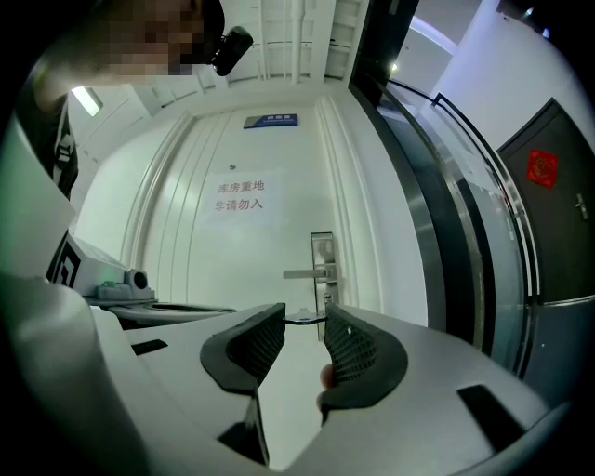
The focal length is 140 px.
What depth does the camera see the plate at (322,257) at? 0.417m from the camera.
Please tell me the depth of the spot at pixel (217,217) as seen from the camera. Looks like 0.449m.
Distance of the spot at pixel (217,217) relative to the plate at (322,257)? approx 0.382m
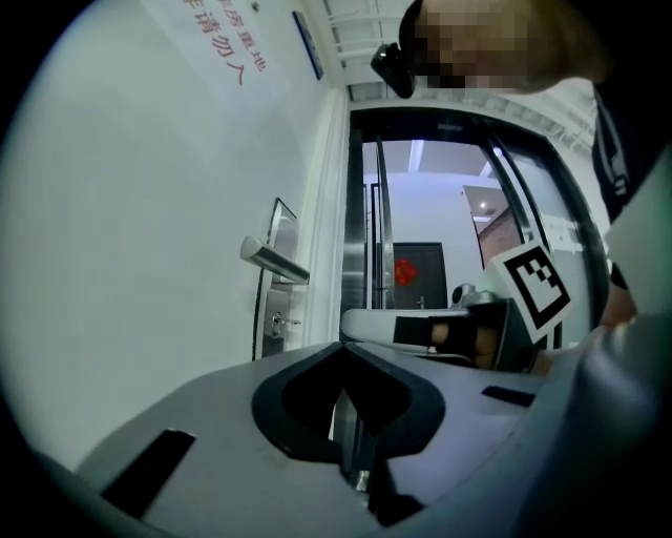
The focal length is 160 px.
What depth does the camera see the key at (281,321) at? 0.242m from the camera.
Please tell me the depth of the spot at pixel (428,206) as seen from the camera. Looks like 3.110m.
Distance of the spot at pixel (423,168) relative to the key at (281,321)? approx 4.514m
